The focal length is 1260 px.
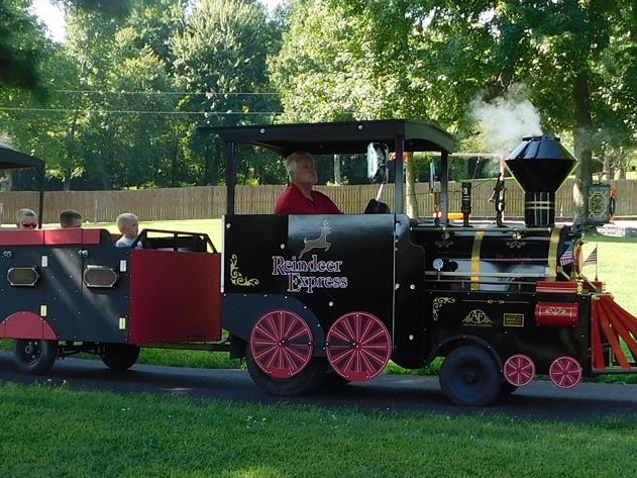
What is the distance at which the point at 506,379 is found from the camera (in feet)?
29.3

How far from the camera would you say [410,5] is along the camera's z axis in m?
31.0

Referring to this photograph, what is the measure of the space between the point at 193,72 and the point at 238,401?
59186mm

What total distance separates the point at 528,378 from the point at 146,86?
59508mm

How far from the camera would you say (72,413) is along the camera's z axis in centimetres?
815

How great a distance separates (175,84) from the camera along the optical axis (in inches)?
2671

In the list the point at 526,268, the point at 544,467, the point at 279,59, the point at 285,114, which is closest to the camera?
the point at 544,467

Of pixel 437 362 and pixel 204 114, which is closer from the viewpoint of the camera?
pixel 437 362

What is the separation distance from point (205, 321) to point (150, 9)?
102 inches

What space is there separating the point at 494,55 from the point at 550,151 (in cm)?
2138

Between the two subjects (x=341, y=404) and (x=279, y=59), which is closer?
(x=341, y=404)

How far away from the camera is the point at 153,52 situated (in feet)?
232

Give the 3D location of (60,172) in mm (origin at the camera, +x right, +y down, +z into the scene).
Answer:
(-13154, -3390, 64134)

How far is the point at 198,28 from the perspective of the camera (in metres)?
67.9

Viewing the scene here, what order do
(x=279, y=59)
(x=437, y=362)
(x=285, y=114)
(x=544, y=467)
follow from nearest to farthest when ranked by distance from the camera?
1. (x=544, y=467)
2. (x=437, y=362)
3. (x=285, y=114)
4. (x=279, y=59)

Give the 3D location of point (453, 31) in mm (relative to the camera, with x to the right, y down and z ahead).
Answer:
(3326, -5097, 31193)

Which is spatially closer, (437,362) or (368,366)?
(368,366)

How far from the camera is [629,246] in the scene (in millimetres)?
26469

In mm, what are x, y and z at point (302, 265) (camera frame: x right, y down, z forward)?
(-121, 195, 9390)

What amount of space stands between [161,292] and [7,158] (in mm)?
2884

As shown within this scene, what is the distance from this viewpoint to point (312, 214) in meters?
9.29

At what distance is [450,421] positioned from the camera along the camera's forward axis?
8.09 metres

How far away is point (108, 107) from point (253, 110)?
767 cm
